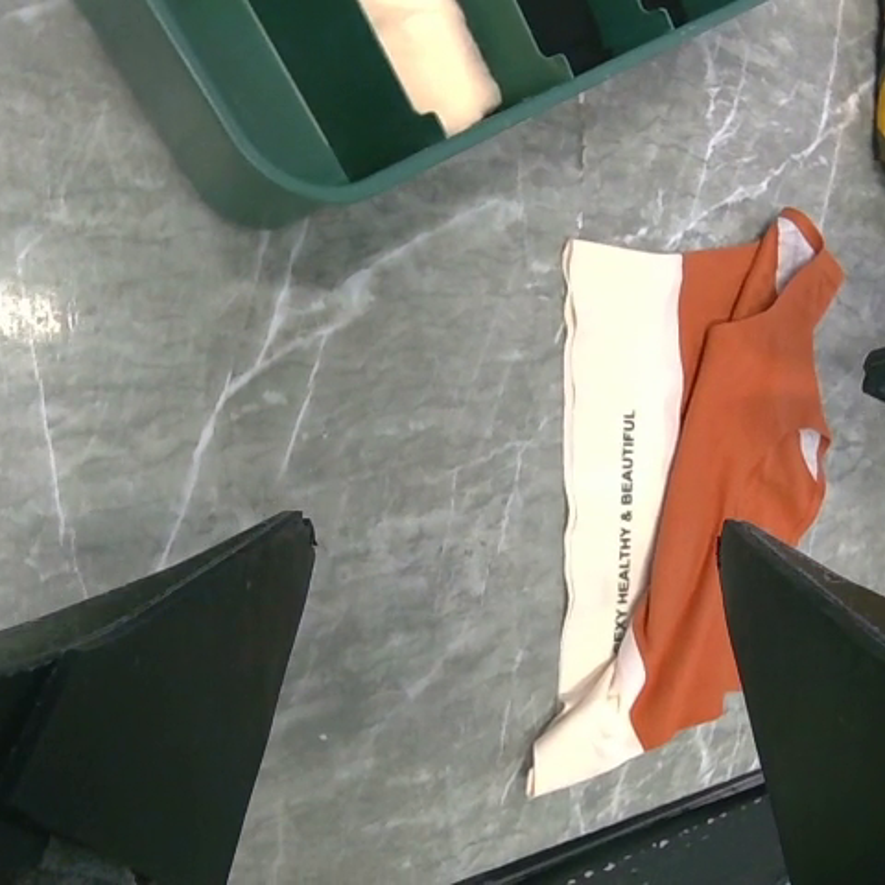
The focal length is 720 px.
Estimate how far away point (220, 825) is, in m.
0.11
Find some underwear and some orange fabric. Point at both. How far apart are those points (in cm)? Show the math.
Underwear: at (696, 428), depth: about 39.8 cm
Orange fabric: at (749, 364), depth: about 41.9 cm
Difference in the image plane: about 5.2 cm
Depth difference = 41.9 - 39.8 = 2.1 cm
Distance = sqrt(difference in the image plane^2 + depth difference^2) = sqrt(5.2^2 + 2.1^2) = 5.6 cm
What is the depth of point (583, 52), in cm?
28.7
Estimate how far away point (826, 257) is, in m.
0.44
